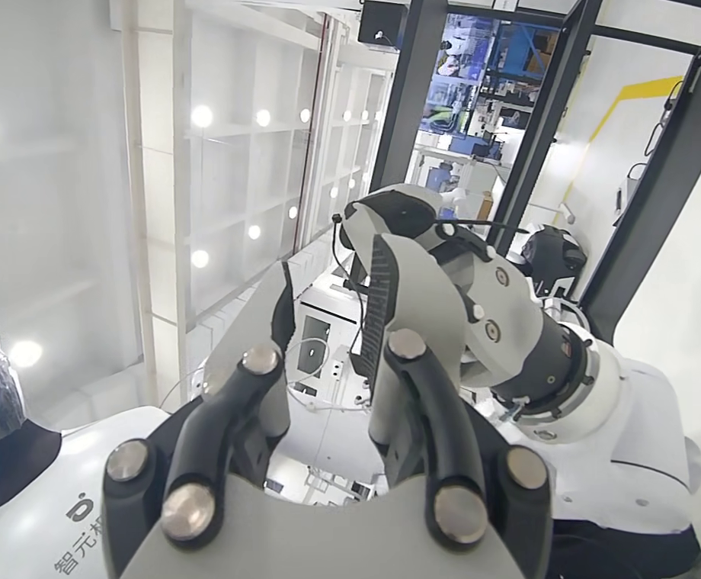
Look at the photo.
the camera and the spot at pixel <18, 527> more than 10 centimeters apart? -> Yes
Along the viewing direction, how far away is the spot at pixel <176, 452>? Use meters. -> 0.071 meters
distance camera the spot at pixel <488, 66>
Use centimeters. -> 326.7 centimeters
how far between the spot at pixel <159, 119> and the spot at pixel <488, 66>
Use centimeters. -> 300.7 centimeters
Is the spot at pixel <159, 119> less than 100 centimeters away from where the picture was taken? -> No
